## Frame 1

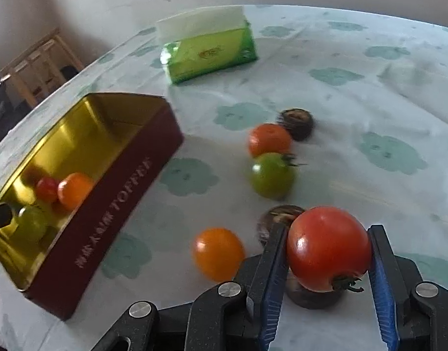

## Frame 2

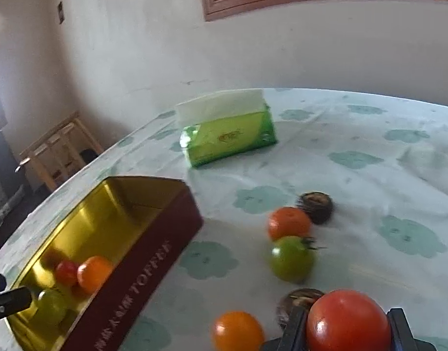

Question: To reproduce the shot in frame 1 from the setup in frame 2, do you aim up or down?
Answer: down

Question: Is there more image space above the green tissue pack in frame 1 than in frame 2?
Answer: no

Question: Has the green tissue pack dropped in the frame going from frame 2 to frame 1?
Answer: no

